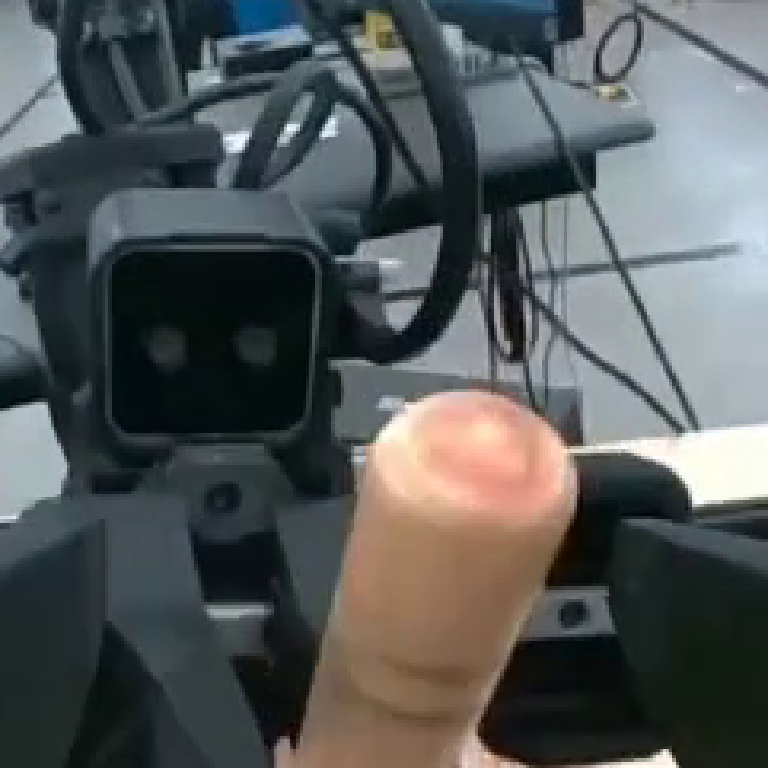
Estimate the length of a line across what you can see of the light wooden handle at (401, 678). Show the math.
Real size ~ 1.8 cm
Edge pixels: (321, 659), (485, 699)
Apparent size = sqrt((485 - 321)**2 + (699 - 659)**2) = 169 px
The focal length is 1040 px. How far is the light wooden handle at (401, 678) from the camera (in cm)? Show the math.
Distance from the camera = focal length * real size / apparent size = 1040 * 1.8 / 169 = 11.1 cm
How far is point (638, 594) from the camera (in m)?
0.102
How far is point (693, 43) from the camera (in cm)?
486.4
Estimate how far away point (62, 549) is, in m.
0.088
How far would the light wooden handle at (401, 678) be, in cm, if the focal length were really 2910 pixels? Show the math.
Distance from the camera = focal length * real size / apparent size = 2910 * 1.8 / 169 = 31.0 cm
